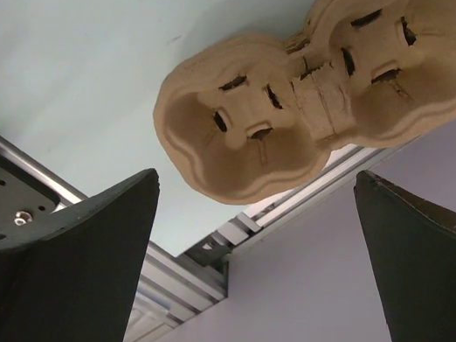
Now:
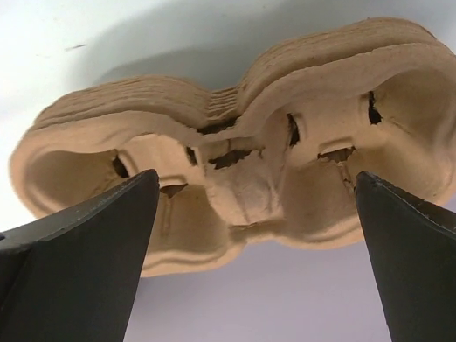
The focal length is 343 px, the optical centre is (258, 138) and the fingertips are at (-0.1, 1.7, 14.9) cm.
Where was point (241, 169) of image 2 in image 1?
[320, 74]
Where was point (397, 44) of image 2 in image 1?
out of view
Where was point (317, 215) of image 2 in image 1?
[382, 120]
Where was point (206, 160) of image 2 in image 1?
[293, 77]
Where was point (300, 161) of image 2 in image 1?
[359, 88]
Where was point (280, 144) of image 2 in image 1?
[342, 66]
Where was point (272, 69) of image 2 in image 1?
out of view
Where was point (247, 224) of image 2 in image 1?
[329, 133]
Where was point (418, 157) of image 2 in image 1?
[452, 53]
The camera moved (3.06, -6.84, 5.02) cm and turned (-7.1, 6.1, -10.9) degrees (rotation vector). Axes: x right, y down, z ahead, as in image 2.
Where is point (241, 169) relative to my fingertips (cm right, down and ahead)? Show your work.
Same point in image 1: (320, 74)
Lens distortion: small
Without the rotation = (320, 74) rotated by (7.1, -6.1, 10.9) degrees = (299, 40)
Disparity in y = 40 - 169 = -129 px
Pixels from centre = 40 - 138 = -98 px
Depth = (focal length * move down - pixels from centre * move ahead) / disparity = (343 * (-6.84) - (-98) * 5.02) / (-129) = (-2346.12 - (-491.96)) / (-129) = -1854.16 / (-129) = 14.4 cm
Right of the camera = (x - centre x) * depth / focal length = (241 - 258) * 14.4 / 343 = -0.7 cm
Down from the camera = (y - centre y) * depth / focal length = (169 - 138) * 14.4 / 343 = 1.3 cm
From the fingertips = (right, down, depth) - fingertips = (-0.7, 1.3, 14.4) - (-0.1, 1.7, 14.9) = (-0.6, -0.4, -0.5) cm
Between the fingers? yes
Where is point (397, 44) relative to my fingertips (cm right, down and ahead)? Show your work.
Same point in image 1: out of view, so can't triangulate
Depth ~ 13.0 cm
Right of the camera = (x - centre x) * depth / focal length = (397 - 258) * 13.0 / 343 = 5.3 cm
Down from the camera = (y - centre y) * depth / focal length = (44 - 138) * 13.0 / 343 = -3.6 cm
From the fingertips = (right, down, depth) - fingertips = (5.3, -3.6, 13.0) - (-0.1, 1.7, 14.9) = (5.4, -5.3, -1.9) cm
Between the fingers? no
